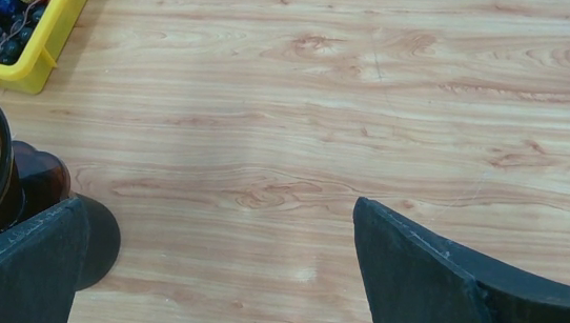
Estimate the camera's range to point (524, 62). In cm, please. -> Looking through the camera, point (524, 62) is about 51 centimeters away.
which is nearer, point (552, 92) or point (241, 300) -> Of the two, point (552, 92) and point (241, 300), the one nearest the camera is point (241, 300).
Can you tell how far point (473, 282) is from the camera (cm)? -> Seen from the camera, point (473, 282) lies at a depth of 8 centimeters.
